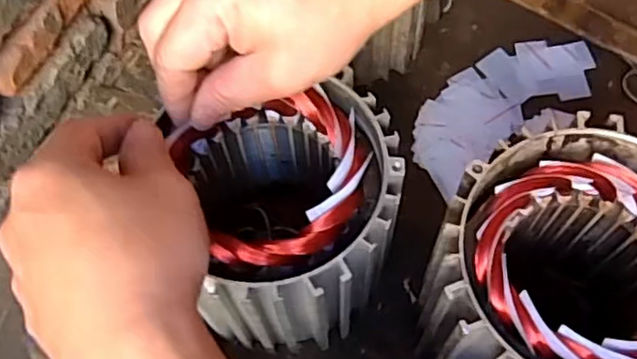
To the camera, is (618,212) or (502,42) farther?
(502,42)

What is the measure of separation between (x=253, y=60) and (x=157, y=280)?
0.126 meters

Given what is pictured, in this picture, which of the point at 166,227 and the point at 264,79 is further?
the point at 264,79

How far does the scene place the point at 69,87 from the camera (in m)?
0.744

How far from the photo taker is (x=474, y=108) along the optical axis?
50.2cm

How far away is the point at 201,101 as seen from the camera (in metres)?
0.327

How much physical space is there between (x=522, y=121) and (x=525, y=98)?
2.3 centimetres

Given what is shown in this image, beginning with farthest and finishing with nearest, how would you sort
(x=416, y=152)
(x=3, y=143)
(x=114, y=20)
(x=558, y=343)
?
(x=114, y=20)
(x=3, y=143)
(x=416, y=152)
(x=558, y=343)

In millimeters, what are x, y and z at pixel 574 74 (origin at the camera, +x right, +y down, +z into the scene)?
(208, -84, 511)

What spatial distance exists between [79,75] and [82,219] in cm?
57.5

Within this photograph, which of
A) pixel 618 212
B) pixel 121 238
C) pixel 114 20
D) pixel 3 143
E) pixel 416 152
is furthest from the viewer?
pixel 114 20

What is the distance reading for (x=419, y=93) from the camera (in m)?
0.513

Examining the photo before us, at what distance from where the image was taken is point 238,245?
31.8 centimetres

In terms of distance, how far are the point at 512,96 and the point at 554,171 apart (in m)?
0.203

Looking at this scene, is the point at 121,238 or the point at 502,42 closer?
the point at 121,238

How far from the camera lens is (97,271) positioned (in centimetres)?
21.3

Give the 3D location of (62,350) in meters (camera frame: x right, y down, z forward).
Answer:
(-0.083, 0.056, 0.209)

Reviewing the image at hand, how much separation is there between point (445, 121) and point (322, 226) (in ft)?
0.688

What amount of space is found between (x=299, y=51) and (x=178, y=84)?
0.061m

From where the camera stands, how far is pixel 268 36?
0.291m

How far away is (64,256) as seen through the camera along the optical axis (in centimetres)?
22.0

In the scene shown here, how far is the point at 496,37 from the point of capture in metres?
0.526

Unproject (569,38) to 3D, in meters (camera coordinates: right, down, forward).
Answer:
(0.206, -0.115, 0.521)
